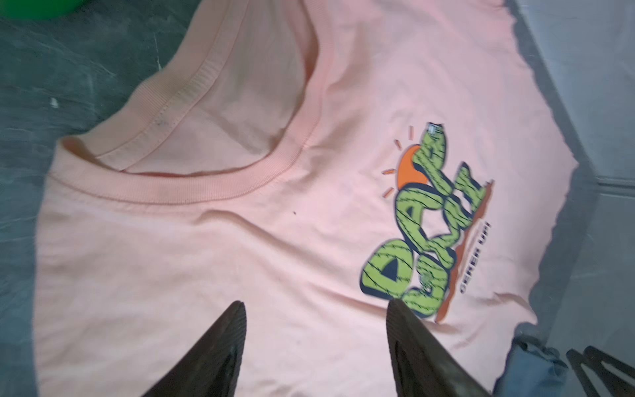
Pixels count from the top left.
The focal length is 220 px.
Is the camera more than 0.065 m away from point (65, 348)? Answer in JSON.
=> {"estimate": true}
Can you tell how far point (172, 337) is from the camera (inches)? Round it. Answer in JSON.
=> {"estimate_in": 6}
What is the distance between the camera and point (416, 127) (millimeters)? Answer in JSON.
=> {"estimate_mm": 237}
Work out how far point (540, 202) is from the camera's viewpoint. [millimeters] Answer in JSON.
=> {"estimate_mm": 411}
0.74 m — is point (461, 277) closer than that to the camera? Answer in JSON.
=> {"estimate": true}
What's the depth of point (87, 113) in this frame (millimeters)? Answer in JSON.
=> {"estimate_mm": 122}
